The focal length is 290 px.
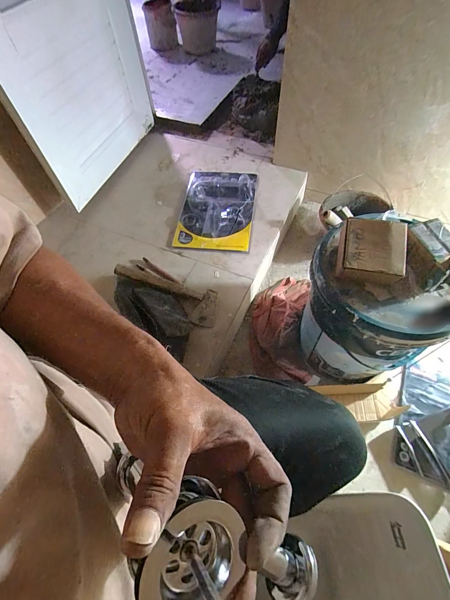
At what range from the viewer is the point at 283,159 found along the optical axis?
4.026ft

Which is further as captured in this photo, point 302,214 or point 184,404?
point 302,214

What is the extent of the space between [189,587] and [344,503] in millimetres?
332

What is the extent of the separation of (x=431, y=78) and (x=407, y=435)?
0.98 metres

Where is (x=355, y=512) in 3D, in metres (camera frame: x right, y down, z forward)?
(0.180, 0.292, 0.393)

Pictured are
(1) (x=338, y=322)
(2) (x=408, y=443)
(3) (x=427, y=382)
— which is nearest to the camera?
(1) (x=338, y=322)

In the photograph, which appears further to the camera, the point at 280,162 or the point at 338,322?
the point at 280,162

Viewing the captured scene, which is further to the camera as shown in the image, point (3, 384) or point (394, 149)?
point (394, 149)

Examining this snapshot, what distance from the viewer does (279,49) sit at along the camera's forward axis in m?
1.37

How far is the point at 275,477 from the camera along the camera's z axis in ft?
0.64

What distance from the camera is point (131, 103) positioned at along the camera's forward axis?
48.27 inches

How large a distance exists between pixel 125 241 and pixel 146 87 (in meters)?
0.77

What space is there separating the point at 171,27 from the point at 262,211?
166.4 centimetres

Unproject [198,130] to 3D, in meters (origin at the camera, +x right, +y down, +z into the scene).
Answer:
(-0.119, -0.771, 1.302)

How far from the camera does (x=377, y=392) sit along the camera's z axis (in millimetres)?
811

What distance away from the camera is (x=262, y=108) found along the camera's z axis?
1.31m

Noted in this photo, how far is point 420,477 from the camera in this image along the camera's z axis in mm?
695

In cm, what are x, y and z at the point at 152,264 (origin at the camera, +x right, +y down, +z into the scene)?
(-23.8, -11.7, 93.3)

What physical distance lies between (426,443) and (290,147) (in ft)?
3.69

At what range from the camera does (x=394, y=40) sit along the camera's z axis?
774 millimetres

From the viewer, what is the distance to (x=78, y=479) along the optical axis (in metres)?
0.21

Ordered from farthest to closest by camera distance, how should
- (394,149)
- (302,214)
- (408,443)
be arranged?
(302,214), (394,149), (408,443)

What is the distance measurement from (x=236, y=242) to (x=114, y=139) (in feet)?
2.40
